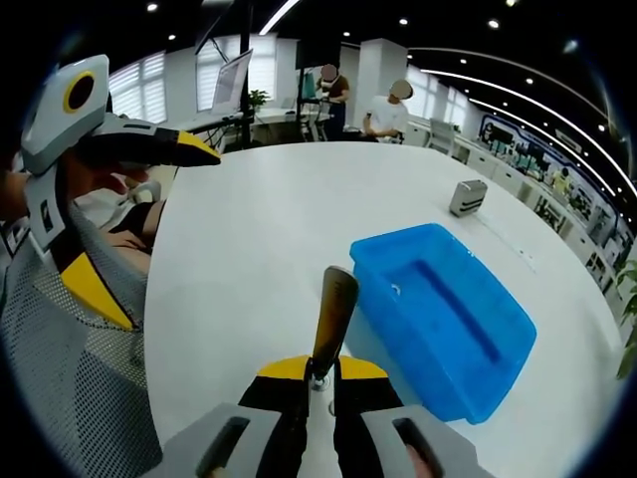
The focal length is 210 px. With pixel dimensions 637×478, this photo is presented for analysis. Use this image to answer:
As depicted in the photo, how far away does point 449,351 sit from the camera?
0.152m

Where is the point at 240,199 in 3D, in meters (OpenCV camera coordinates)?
(-0.133, -0.086, 0.322)

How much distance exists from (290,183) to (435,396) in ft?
1.249

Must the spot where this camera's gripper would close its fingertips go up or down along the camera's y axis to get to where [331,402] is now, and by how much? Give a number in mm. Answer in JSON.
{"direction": "down", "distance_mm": 46}

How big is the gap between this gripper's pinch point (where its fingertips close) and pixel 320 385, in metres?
0.037

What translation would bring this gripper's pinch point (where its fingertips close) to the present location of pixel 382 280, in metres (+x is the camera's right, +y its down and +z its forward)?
(0.040, -0.041, 0.021)

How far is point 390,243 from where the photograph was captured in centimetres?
18.9

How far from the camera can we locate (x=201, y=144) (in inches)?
5.69

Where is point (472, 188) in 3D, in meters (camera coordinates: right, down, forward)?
(0.284, -0.119, 0.308)

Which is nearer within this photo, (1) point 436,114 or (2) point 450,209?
(2) point 450,209

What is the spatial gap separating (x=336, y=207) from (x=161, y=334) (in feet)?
0.940

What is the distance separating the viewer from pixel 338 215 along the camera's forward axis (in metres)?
0.304

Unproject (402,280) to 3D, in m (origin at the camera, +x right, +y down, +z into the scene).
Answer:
(0.088, 0.031, 0.214)

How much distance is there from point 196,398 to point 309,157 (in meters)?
0.542

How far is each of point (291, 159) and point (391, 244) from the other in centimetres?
40.2

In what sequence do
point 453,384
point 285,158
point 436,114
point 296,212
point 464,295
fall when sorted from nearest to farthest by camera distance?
point 453,384, point 464,295, point 296,212, point 285,158, point 436,114

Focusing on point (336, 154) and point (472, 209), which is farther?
point (336, 154)

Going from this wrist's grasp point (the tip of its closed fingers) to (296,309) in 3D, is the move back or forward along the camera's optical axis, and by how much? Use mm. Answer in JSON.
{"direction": "forward", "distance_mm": 57}

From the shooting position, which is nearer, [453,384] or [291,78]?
[453,384]

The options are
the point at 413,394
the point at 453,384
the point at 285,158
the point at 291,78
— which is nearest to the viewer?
the point at 453,384

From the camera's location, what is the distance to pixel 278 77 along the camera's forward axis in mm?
2844

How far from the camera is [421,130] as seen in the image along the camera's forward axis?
2.315 m

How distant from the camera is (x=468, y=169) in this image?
2.332 ft

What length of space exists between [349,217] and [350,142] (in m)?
0.532

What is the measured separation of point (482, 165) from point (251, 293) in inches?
105.54

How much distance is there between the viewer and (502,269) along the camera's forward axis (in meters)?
0.243

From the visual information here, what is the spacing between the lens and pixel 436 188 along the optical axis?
44.4cm
